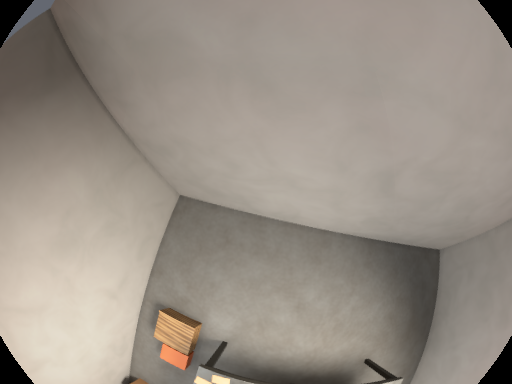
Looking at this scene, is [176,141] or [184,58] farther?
[176,141]

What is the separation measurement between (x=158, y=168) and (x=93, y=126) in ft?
2.936

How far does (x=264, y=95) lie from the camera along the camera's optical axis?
0.674 meters

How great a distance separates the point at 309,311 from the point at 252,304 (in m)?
0.646

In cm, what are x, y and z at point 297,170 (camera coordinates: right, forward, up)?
(26.6, 110.5, 13.8)

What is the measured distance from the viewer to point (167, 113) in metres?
0.905

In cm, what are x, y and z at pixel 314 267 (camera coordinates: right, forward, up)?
(66.8, 181.8, -86.2)

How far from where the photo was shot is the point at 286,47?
45.5 cm

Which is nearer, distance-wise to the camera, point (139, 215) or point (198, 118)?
point (198, 118)

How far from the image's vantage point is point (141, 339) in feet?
4.661

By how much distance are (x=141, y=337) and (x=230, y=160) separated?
101.37 inches

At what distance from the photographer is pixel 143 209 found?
165.8 centimetres

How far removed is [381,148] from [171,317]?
231.0 centimetres

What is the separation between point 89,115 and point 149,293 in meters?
2.108

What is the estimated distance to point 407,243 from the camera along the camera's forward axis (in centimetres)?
172.9

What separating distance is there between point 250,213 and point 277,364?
1.917m

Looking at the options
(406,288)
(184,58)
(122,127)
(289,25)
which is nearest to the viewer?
(289,25)

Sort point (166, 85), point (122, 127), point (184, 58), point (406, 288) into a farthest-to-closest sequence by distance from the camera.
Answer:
point (406, 288), point (122, 127), point (166, 85), point (184, 58)

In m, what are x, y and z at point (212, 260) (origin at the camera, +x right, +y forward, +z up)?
(-0.511, 1.929, -0.805)

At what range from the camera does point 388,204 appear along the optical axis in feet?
3.636

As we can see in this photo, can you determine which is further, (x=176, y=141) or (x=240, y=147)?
(x=176, y=141)

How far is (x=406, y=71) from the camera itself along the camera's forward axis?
347 mm

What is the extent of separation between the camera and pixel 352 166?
902mm
